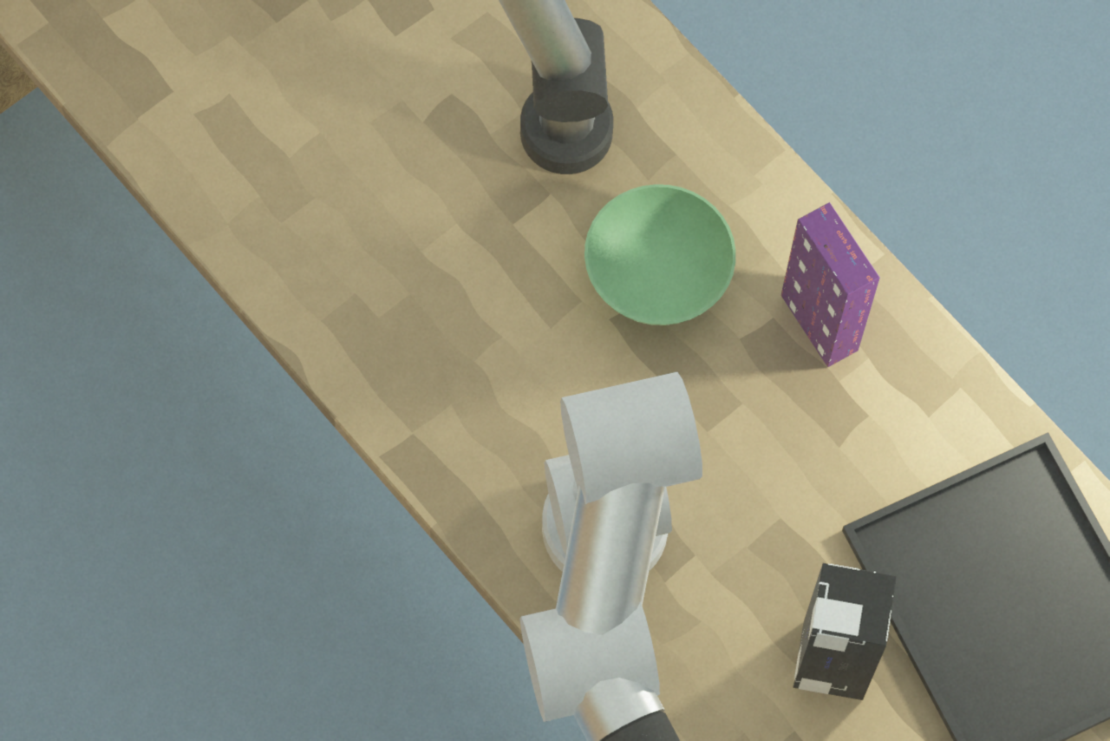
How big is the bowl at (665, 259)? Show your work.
Real size ~ 14.5 cm
Endpoints: (608, 202), (712, 306)
Size in pixels = sqrt((712 - 608)**2 + (306 - 202)**2) = 147 px
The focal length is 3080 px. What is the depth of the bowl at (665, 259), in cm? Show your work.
Distance from the camera = focal length * real size / size in pixels = 3080 * 14.5 / 147 = 303.8 cm
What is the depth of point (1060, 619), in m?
2.93
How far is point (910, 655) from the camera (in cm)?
290.5
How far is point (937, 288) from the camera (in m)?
3.85
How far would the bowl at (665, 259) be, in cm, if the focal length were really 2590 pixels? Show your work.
Distance from the camera = focal length * real size / size in pixels = 2590 * 14.5 / 147 = 255.5 cm
